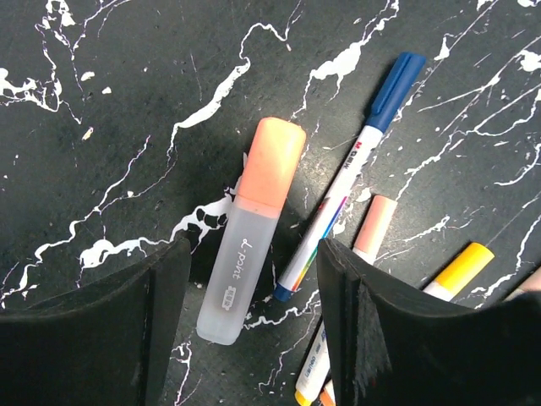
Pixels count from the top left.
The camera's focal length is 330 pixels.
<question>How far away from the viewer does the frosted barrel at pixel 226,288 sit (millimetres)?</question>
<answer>Its depth is about 165 millimetres.</answer>
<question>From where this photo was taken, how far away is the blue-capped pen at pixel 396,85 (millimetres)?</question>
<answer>159 millimetres, roughly.</answer>
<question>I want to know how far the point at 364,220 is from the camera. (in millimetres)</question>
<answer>The camera is 178 millimetres from the point at 364,220.</answer>
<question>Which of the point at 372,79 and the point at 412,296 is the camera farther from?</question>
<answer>The more distant is the point at 372,79.</answer>
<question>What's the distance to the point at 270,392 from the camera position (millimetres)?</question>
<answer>Maybe 190 millimetres.</answer>
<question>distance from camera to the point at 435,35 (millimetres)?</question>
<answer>Approximately 167 millimetres.</answer>
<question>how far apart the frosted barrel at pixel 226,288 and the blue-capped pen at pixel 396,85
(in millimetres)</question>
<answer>roughly 129 millimetres</answer>
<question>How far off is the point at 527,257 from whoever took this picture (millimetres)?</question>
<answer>Roughly 183 millimetres.</answer>
